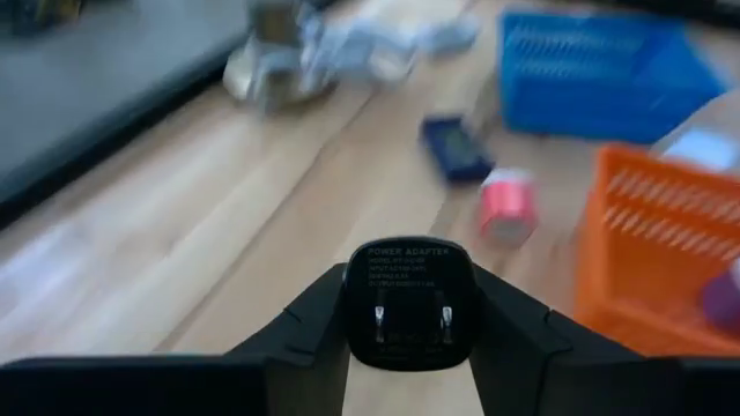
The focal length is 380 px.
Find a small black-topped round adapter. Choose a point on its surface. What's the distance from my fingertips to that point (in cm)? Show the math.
Where the fingertips would meet: pixel (408, 277), depth: about 11.0 cm
Small black-topped round adapter: pixel (412, 295), depth: about 8.1 cm
Ahead = object depth - fingertip depth = 8.1 - 11.0 = -2.9 cm
Right of the fingertips: about -0.2 cm
Down from the fingertips: about -0.1 cm
Total distance = sqrt(ahead^2 + right^2 + down^2) = sqrt((-2.9)^2 + (-0.2)^2 + (-0.1)^2) = 2.9 cm
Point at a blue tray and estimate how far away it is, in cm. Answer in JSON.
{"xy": [615, 57], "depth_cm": 34.5}
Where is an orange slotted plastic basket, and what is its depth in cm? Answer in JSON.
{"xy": [659, 242], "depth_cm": 22.0}
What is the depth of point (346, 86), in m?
0.346
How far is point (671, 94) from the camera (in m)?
0.266
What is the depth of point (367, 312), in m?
0.081
